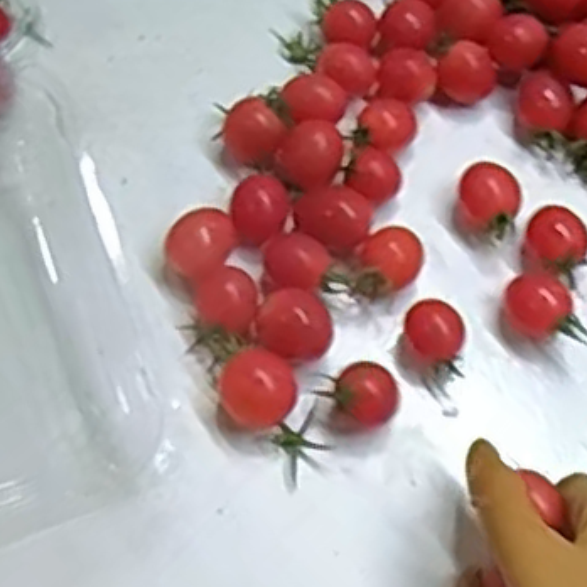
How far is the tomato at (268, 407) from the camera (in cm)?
38.2
